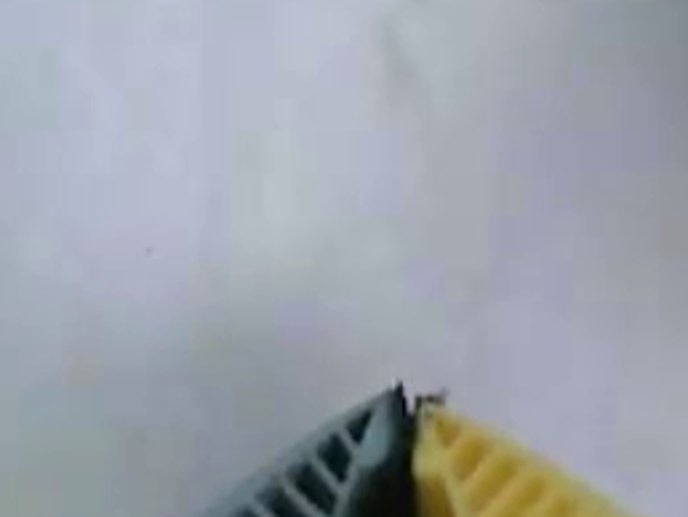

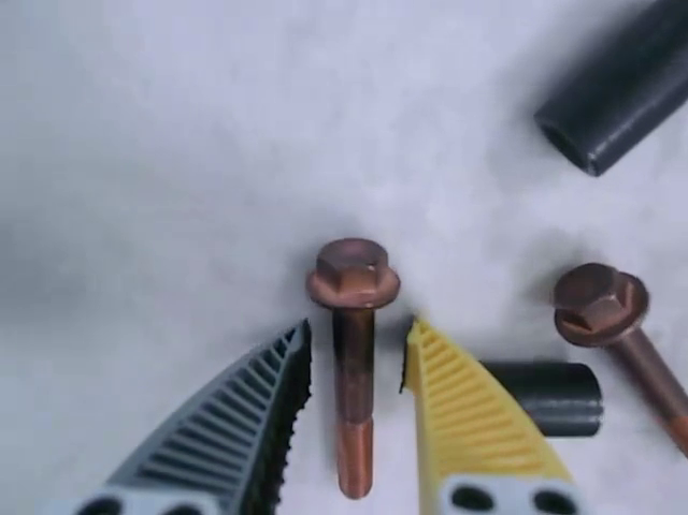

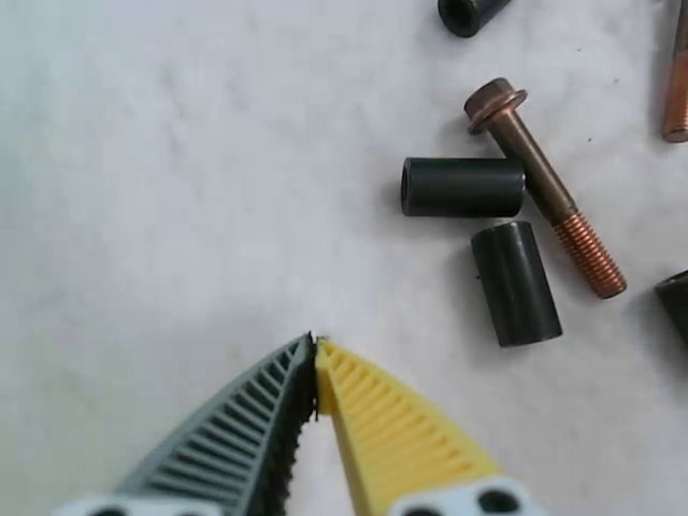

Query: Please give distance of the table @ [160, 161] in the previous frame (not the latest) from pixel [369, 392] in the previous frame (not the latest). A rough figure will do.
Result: Approximately 0.08 m
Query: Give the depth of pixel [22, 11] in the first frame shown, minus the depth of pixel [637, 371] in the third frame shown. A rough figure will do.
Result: 0.04 m
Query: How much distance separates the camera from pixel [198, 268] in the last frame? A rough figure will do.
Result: Approximately 0.15 m
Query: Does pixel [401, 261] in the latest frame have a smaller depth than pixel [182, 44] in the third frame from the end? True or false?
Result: True
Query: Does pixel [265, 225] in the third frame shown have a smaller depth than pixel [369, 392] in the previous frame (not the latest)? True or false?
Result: False
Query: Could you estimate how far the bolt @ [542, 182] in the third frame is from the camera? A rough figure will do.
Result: Approximately 0.15 m
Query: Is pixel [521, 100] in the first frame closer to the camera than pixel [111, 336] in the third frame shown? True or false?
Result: False
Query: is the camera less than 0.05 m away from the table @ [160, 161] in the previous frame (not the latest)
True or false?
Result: False
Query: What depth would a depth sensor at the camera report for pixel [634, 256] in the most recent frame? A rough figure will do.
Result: Approximately 0.15 m
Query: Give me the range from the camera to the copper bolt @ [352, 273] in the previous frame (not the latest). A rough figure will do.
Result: Approximately 0.11 m
